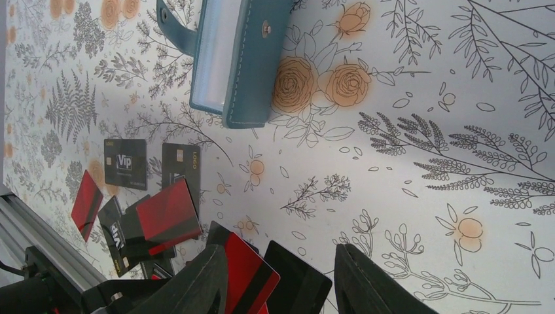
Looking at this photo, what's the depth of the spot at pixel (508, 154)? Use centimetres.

Around 13 centimetres

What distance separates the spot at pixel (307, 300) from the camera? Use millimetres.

Around 196 millimetres

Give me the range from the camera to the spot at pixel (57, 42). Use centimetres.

Around 39 centimetres

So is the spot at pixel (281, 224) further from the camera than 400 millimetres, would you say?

No

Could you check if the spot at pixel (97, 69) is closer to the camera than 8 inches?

No

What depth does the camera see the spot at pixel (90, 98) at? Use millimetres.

Around 348 millimetres

